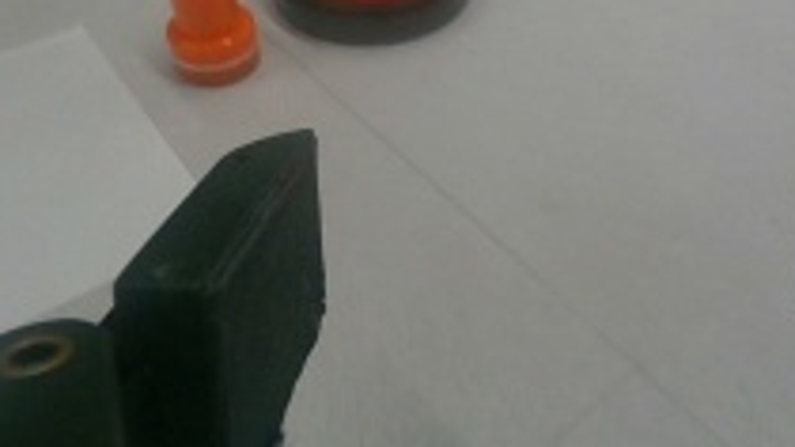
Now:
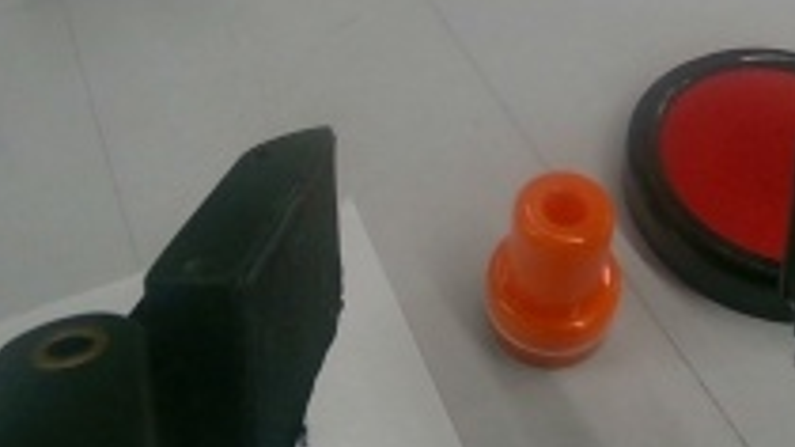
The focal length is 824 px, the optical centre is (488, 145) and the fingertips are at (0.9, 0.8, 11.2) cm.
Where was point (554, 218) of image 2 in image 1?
out of view
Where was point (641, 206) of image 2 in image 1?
out of view
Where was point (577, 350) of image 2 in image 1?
[233, 62]
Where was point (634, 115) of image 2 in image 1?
out of view
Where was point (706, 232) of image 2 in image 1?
out of view
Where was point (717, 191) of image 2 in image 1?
out of view
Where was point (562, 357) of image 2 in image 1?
[222, 72]
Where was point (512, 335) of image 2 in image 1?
[186, 61]
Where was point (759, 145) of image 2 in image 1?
out of view
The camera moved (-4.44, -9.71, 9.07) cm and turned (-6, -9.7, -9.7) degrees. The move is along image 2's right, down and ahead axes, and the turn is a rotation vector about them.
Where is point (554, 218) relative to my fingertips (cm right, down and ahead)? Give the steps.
Match in image 1: out of view, so can't triangulate
Depth by eye: about 14.7 cm
Right of the camera = (x - centre x) * depth / focal length = (554 - 488) * 14.7 / 824 = 1.2 cm
Down from the camera = (y - centre y) * depth / focal length = (218 - 145) * 14.7 / 824 = 1.3 cm
From the fingertips = (right, down, depth) - fingertips = (1.2, 1.3, 14.7) - (0.9, 0.8, 11.2) = (0.3, 0.5, 3.5) cm
Between the fingers? no
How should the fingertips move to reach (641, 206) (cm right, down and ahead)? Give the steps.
Match in image 1: out of view, so can't triangulate
Depth by eye: about 17.8 cm
Right of the camera = (x - centre x) * depth / focal length = (641 - 488) * 17.8 / 824 = 3.3 cm
Down from the camera = (y - centre y) * depth / focal length = (206 - 145) * 17.8 / 824 = 1.3 cm
From the fingertips = (right, down, depth) - fingertips = (3.3, 1.3, 17.8) - (0.9, 0.8, 11.2) = (2.4, 0.5, 6.6) cm
Between the fingers? no
